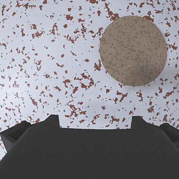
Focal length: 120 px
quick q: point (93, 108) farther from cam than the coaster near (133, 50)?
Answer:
Yes.
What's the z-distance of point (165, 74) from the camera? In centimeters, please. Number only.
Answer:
15.5
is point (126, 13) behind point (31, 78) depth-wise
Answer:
No.
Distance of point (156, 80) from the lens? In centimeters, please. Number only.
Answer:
15.8
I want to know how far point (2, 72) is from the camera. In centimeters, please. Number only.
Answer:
16.3
